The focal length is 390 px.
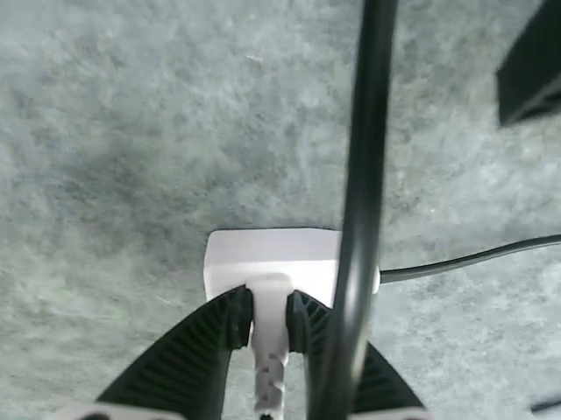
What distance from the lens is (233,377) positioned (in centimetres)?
16.2

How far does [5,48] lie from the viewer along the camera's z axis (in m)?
0.081

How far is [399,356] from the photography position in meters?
0.162

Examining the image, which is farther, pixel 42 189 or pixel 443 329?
pixel 443 329

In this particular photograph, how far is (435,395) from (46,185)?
18.0 centimetres

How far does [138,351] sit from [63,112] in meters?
0.091

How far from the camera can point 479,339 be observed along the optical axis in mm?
160

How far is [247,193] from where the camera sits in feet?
0.354

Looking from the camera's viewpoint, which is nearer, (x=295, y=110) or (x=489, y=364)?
(x=295, y=110)

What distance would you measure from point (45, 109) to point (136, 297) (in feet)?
0.207

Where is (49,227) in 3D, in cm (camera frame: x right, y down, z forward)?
(-6.5, 0.5, 10.8)

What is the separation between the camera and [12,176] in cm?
9.8

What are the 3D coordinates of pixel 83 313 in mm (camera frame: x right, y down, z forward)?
(-67, 33, 129)

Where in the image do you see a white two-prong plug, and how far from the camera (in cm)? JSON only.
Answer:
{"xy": [273, 257], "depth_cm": 11.1}

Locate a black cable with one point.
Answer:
(364, 175)

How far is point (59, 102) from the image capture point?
89 mm

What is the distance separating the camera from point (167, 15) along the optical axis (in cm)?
8.1

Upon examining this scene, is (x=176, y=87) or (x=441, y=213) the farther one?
(x=441, y=213)
